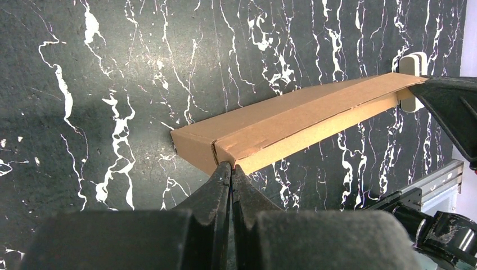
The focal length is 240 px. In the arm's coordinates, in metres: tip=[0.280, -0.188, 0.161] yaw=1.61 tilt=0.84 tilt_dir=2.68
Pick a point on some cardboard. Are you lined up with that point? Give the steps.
Cardboard: pixel (253, 135)
Where the gripper would land if lowered vertically: (199, 149)
Error right in the image ≈ 0.023 m
Error up in the image ≈ 0.016 m
Image right, in the arm's axes = (cos(yaw), sin(yaw)) = (cos(1.61), sin(1.61)) = (-0.039, 0.999)
Image up, in the arm's axes = (-sin(yaw), cos(yaw)) = (-0.999, -0.039)
Move = error right · image right + error up · image up = 0.023 · (-0.039, 0.999) + 0.016 · (-0.999, -0.039) = (-0.017, 0.022) m
New position = tip + move = (0.280, -0.188) + (-0.017, 0.022) = (0.263, -0.166) m
Length of the move = √((-0.017)² + 0.022²) = 0.028 m
Lined up (within 0.02 m)? 0.028 ≥ 0.02, so no
